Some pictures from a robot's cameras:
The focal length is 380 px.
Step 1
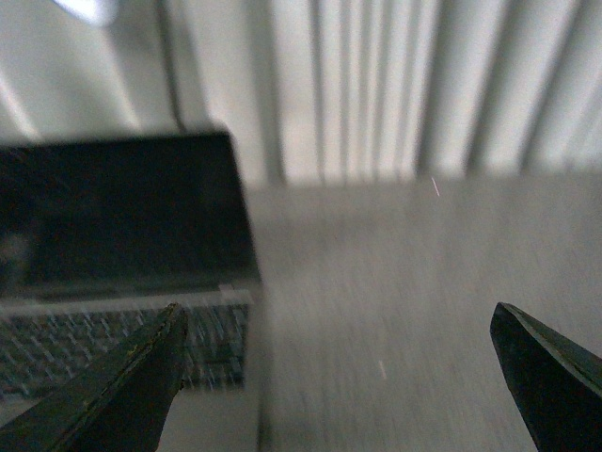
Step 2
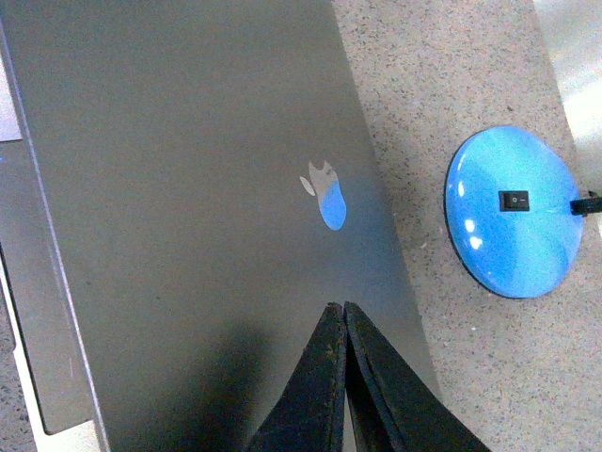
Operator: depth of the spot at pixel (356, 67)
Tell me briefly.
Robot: It's about 268 millimeters away.
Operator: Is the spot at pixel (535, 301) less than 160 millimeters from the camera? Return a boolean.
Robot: False
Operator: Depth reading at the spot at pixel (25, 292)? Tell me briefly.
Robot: The depth is 172 millimeters.
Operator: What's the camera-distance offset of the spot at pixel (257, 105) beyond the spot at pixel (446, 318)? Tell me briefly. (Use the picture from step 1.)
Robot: That's about 146 millimeters.
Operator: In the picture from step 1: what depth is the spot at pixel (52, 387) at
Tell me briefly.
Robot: About 334 millimeters.
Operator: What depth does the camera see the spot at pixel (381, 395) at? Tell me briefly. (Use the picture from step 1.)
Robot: Somewhere near 329 millimeters.
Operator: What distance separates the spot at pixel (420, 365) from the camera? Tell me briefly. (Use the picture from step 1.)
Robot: I'd say 350 millimeters.
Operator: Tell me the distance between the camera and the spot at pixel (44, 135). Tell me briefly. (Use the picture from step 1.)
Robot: 537 millimeters, roughly.
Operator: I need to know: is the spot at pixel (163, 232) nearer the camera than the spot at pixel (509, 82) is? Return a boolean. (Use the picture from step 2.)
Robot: True
